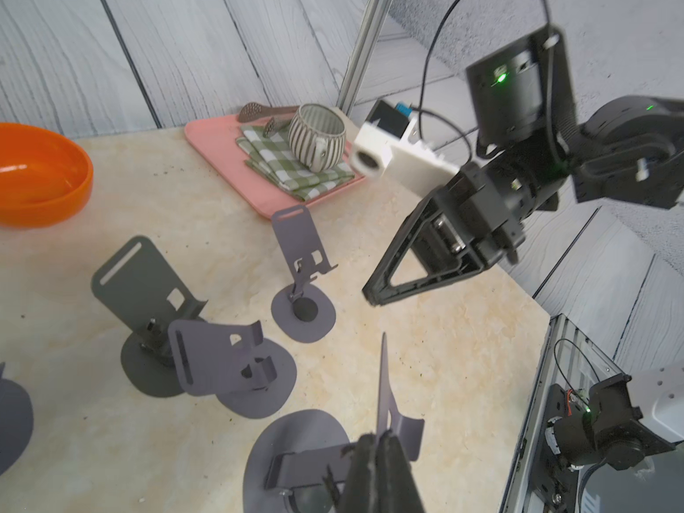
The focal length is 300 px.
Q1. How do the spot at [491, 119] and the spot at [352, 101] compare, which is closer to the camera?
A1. the spot at [491, 119]

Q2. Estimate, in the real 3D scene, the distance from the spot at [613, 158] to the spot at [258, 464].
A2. approximately 37.2 centimeters

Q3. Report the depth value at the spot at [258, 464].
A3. approximately 28.6 centimeters

